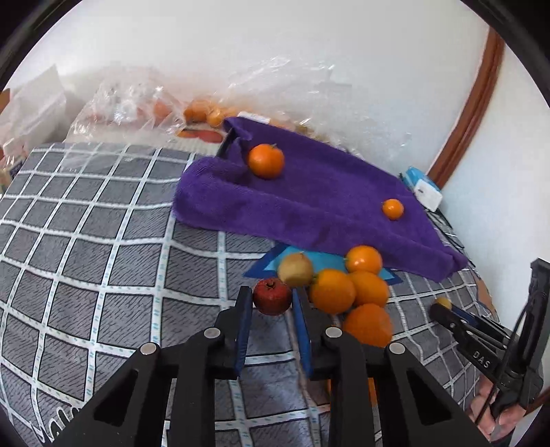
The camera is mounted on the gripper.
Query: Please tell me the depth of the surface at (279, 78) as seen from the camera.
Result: It's about 0.316 m away.
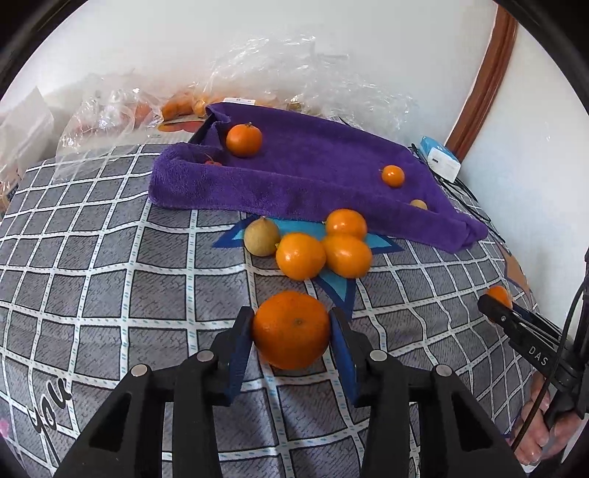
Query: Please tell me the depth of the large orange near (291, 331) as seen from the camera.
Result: It's about 0.097 m away.
